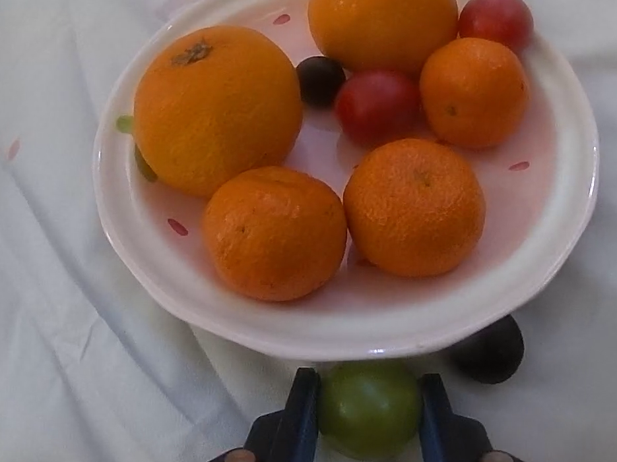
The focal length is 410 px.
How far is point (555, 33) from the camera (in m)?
0.170
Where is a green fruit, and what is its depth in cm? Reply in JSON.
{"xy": [369, 407], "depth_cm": 10.5}
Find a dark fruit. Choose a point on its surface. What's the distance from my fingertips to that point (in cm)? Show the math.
Where the fingertips would meet: pixel (366, 387), depth ≈ 13.1 cm
Dark fruit: pixel (487, 357), depth ≈ 11.9 cm
Ahead = object depth - fingertip depth = 11.9 - 13.1 = -1.2 cm
Right of the fingertips ≈ 3.7 cm
Down from the fingertips ≈ -1.2 cm
Total distance = sqrt(ahead^2 + right^2 + down^2) = sqrt((-1.2)^2 + 3.7^2 + (-1.2)^2) = 4.1 cm
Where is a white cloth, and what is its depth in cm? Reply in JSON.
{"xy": [61, 366], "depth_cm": 11.1}
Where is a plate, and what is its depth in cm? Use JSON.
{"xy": [538, 181], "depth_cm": 14.1}
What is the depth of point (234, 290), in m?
0.118
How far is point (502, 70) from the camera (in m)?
0.126
